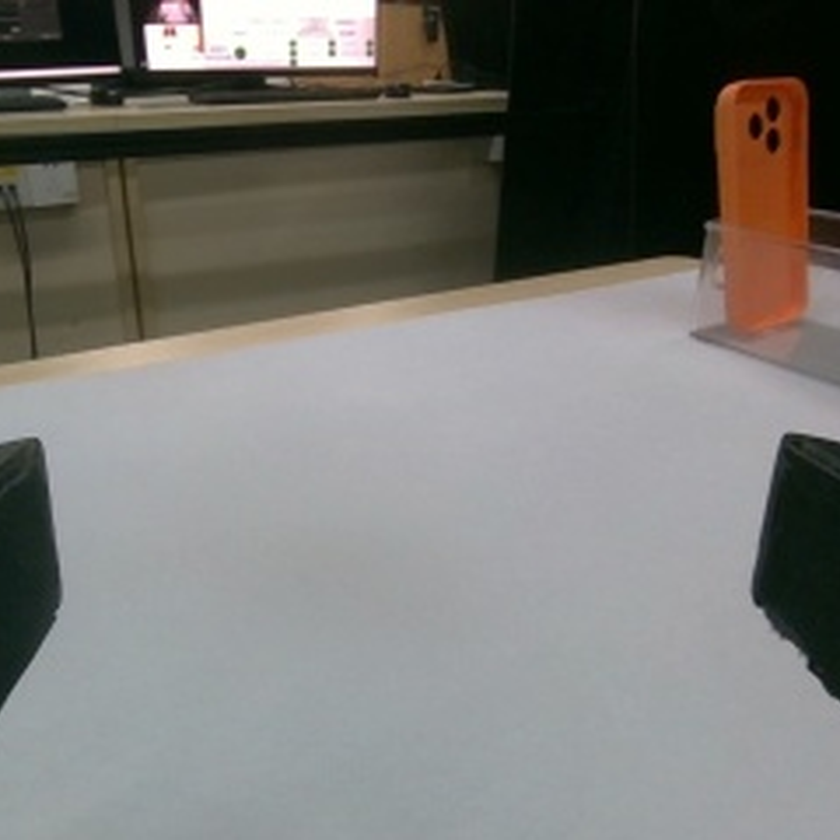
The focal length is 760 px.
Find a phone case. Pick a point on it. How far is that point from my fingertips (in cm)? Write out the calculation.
Where the fingertips would meet: pixel (399, 464), depth ≈ 11.2 cm
Phone case: pixel (757, 103), depth ≈ 45.2 cm
Ahead = object depth - fingertip depth = 45.2 - 11.2 = 34.0 cm
Right of the fingertips ≈ 24.8 cm
Down from the fingertips ≈ -19.7 cm
Straight-line distance = √(ahead² + right² + down²) = √(34.0² + 24.8² + (-19.7)²) = 46.5 cm
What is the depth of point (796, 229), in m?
0.483
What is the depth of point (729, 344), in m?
0.464
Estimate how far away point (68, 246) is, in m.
1.410
